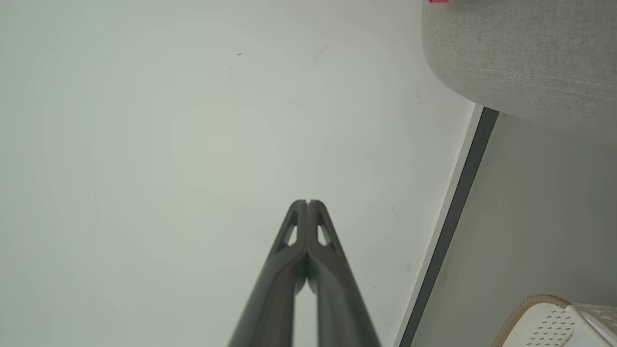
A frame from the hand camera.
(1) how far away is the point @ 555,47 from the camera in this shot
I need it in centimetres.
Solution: 17.6
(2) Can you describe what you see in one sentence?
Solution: My gripper's grey fingers point over a plain pale surface edged with a dark strip, with a grey fabric-like object at the upper right and a cream-coloured item with small holes at the lower right.
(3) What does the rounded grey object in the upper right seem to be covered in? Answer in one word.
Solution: Fabric
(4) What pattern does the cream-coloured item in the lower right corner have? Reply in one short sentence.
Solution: It is dotted with rows of small holes.
